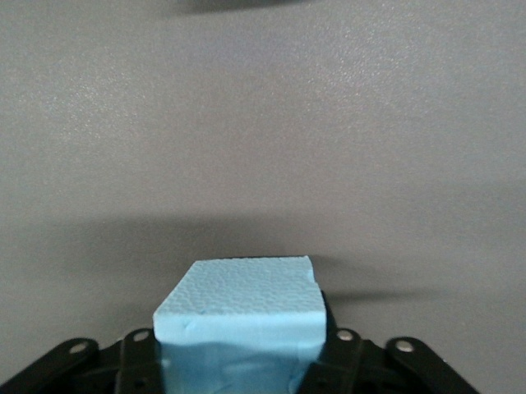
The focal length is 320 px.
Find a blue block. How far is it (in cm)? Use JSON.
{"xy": [240, 326], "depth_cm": 10.6}
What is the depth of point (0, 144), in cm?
16.9
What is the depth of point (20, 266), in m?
0.178
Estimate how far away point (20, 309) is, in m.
0.182
